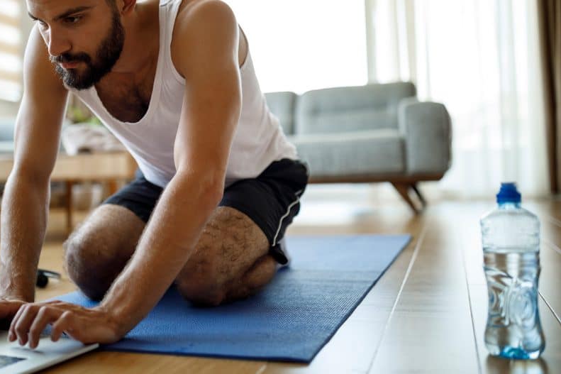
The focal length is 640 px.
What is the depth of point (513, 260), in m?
0.853
